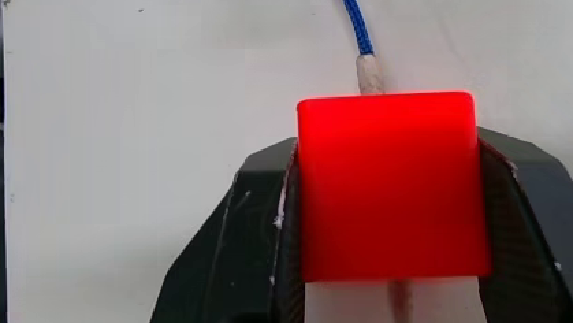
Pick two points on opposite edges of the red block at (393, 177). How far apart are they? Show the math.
Physical size ~ 2.9 cm
Endpoints: (391, 93), (396, 279)
Apparent size = sqrt((396 - 391)**2 + (279 - 93)**2) = 186 px
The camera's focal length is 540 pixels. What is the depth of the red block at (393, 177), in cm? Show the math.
Distance = focal length * physical size / apparent size = 540 * 2.9 / 186 = 8.4 cm
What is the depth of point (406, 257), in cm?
8.1
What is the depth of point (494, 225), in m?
0.078
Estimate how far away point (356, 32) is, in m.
0.115
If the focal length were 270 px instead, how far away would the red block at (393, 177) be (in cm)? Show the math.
Distance = focal length * physical size / apparent size = 270 * 2.9 / 186 = 4.2 cm
